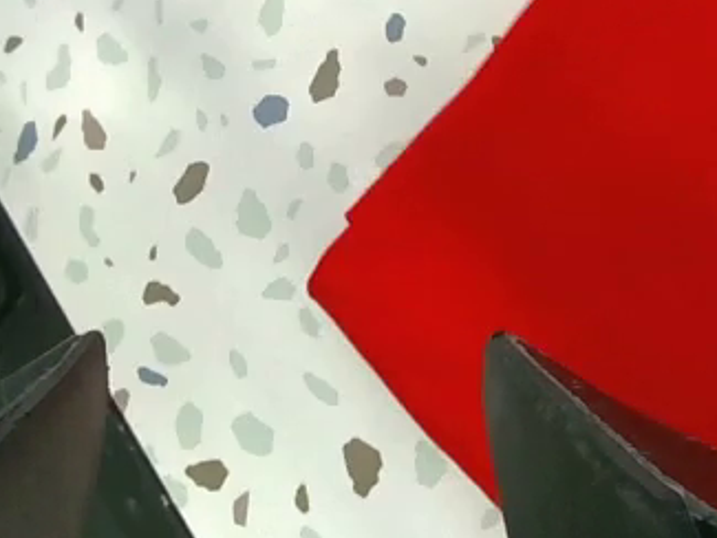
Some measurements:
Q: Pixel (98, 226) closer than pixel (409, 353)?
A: no
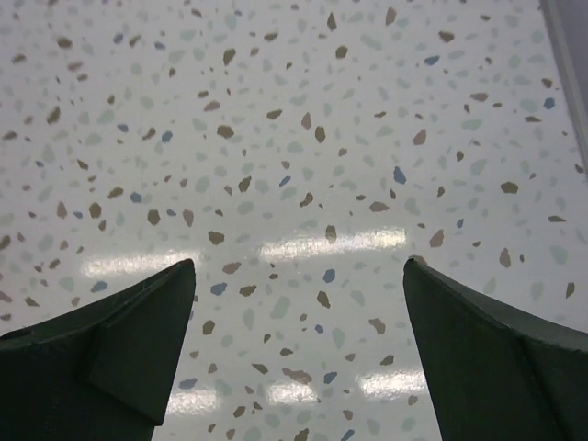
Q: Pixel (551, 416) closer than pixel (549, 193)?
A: yes
